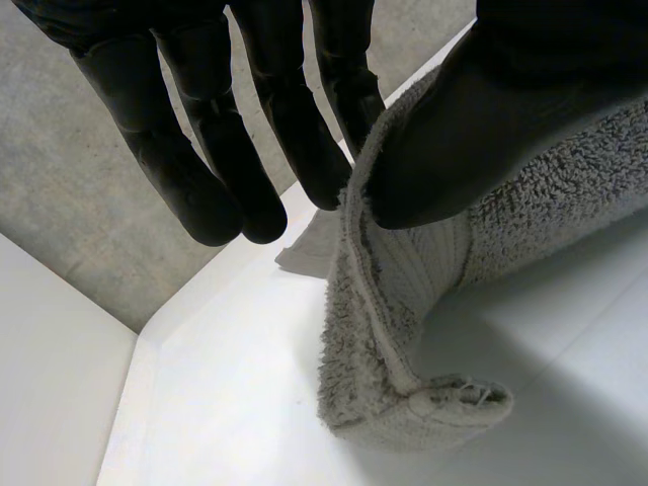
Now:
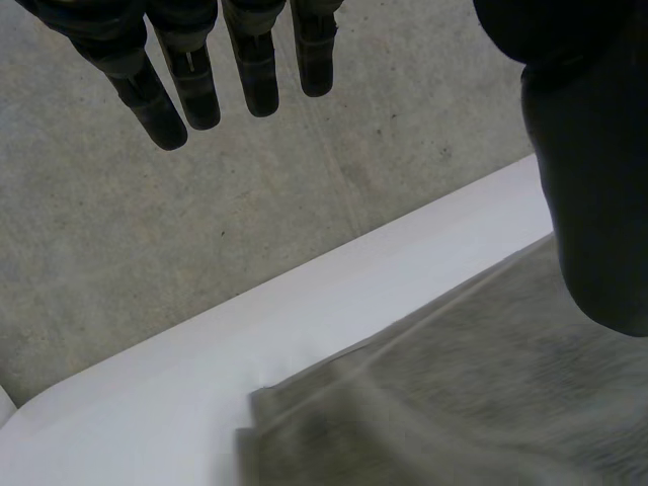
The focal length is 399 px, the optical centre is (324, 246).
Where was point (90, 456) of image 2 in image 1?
[218, 338]
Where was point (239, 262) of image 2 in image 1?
[277, 160]
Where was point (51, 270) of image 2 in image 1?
[115, 215]
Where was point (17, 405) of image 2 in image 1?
[137, 332]
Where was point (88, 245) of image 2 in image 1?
[138, 183]
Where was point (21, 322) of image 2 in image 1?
[111, 266]
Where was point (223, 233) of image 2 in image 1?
[253, 135]
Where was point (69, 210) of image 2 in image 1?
[108, 155]
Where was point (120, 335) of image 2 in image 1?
[196, 255]
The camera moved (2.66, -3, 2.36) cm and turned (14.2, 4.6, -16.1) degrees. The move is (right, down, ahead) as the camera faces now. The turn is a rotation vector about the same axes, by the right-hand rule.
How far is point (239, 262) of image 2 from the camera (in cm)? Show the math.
Same point in image 1: (277, 160)
Lens distortion: small
Without the rotation = (277, 160) rotated by (-14.2, -4.6, 16.1) degrees = (258, 245)
Parallax in x = 258 - 239 = 19 px
Pixels from centre = 258 - 324 = -66 px
Depth = (focal length × move right - pixels from centre × move ahead) / parallax = (399 × 2.66 - (-66) × 2.36) / 19 = (1061.34 - (-155.76)) / 19 = 1217.1 / 19 = 64.1 cm
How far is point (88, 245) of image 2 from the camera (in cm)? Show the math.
Same point in image 1: (138, 183)
Lens distortion: small
Without the rotation = (138, 183) rotated by (-14.2, -4.6, 16.1) degrees = (115, 226)
Parallax in x = 115 - 88 = 27 px
Pixels from centre = 115 - 324 = -209 px
Depth = (focal length × move right - pixels from centre × move ahead) / parallax = (399 × 2.66 - (-209) × 2.36) / 27 = (1061.34 - (-493.24)) / 27 = 1554.58 / 27 = 57.6 cm
